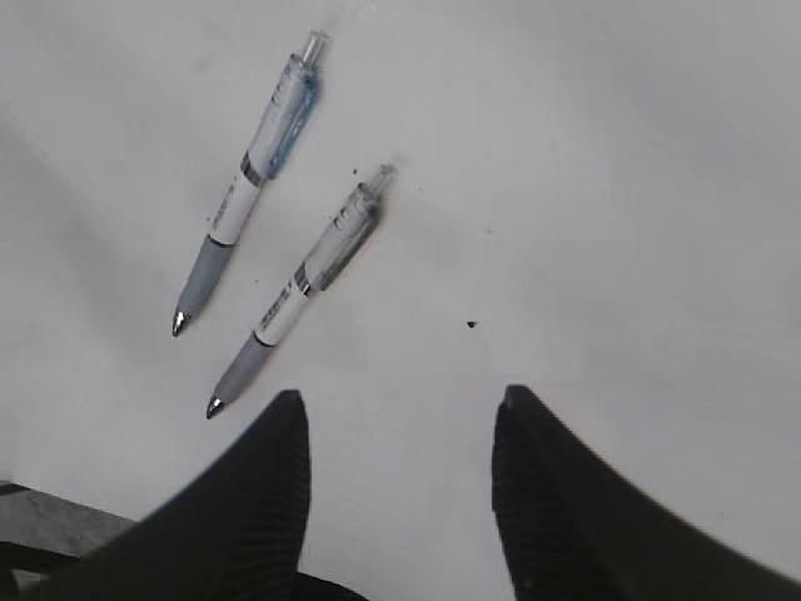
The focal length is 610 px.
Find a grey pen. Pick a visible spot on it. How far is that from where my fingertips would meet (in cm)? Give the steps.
Where the fingertips would meet: pixel (397, 405), depth ≈ 12.1 cm
Grey pen: pixel (295, 93), depth ≈ 24.3 cm
Ahead = object depth - fingertip depth = 24.3 - 12.1 = 12.2 cm
Right of the fingertips ≈ -4.1 cm
Down from the fingertips ≈ -9.8 cm
Straight-line distance = sqrt(ahead^2 + right^2 + down^2) = sqrt(12.2^2 + (-4.1)^2 + (-9.8)^2) = 16.2 cm
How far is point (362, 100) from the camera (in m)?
0.239
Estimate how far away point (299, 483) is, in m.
0.108
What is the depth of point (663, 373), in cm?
22.6
